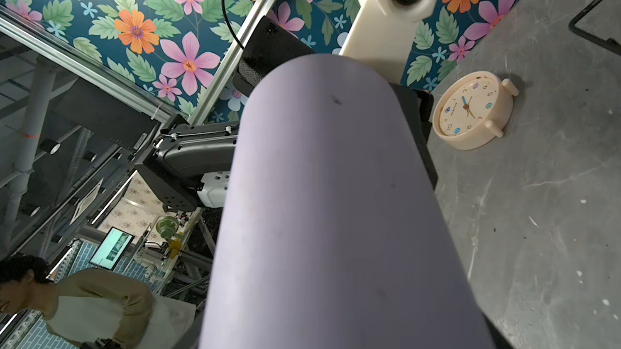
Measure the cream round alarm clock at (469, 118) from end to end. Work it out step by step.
Actual size: about 13.1 cm
Edges: (458, 149), (488, 72)
Apparent size = sqrt((488 - 458)^2 + (149 - 72)^2) = 83 px
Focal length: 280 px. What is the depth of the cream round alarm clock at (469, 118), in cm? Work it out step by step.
Distance = focal length * actual size / apparent size = 280 * 13.1 / 83 = 44.2 cm
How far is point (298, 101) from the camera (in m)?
0.095
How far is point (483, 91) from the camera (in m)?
0.455
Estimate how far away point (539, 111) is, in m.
0.390
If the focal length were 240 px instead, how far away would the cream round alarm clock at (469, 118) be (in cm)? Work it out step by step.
Distance = focal length * actual size / apparent size = 240 * 13.1 / 83 = 37.9 cm
